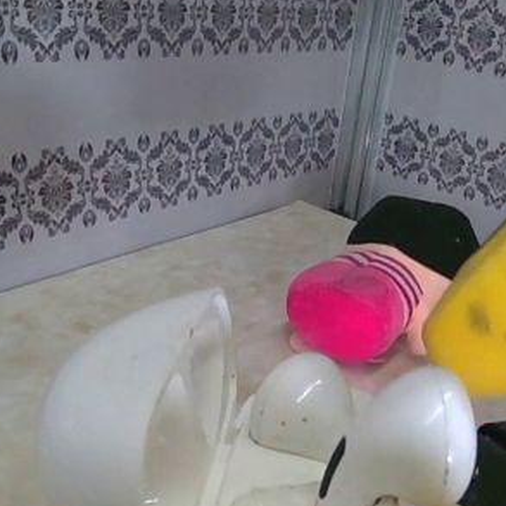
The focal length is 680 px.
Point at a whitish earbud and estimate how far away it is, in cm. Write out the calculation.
Position in the image: (410, 449)
Edge pixels: (325, 476), (473, 423)
Apparent size = √((473 - 325)² + (476 - 423)²) = 157 px
Actual size ≈ 1.6 cm
Depth = focal length · actual size / apparent size = 680 · 1.6 / 157 = 6.9 cm
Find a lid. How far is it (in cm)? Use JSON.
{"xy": [140, 403], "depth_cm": 6.3}
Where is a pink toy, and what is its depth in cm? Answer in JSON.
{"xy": [375, 294], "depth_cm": 46.8}
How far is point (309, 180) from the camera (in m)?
0.801
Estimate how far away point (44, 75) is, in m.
0.493
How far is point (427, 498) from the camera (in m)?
0.069
